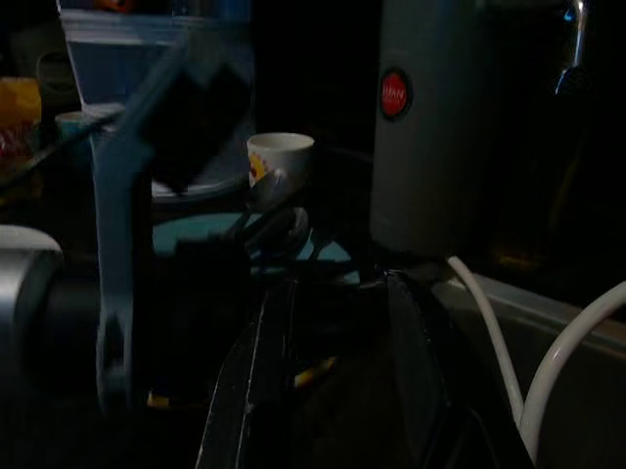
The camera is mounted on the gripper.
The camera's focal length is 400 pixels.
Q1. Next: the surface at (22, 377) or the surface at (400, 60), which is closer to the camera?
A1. I'd say the surface at (22, 377).

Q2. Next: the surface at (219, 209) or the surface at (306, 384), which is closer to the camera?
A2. I'd say the surface at (306, 384).

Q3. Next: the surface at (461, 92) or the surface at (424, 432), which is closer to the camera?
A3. I'd say the surface at (424, 432).

